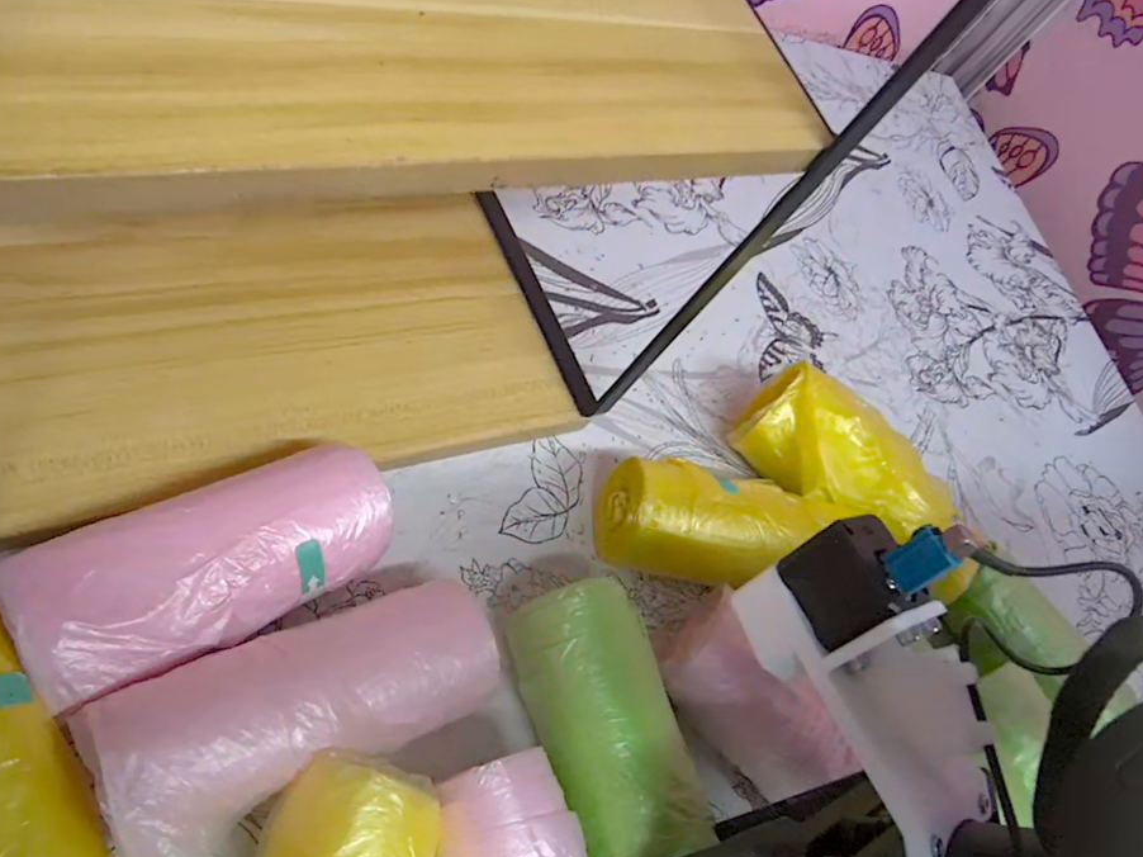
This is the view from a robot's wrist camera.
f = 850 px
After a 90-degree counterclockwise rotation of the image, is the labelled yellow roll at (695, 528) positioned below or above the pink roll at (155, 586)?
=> above
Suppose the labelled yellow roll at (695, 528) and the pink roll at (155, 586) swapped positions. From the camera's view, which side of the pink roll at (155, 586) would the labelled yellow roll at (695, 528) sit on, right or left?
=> left
